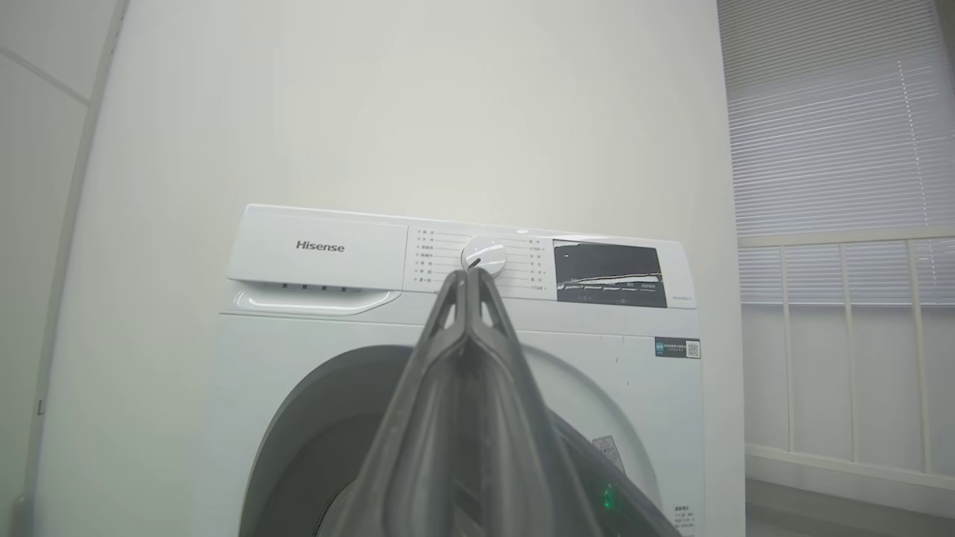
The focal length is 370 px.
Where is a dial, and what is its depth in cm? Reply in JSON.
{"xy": [483, 254], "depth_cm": 46.4}
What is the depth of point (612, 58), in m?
1.184
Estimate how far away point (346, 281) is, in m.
0.436
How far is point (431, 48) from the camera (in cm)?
107.7
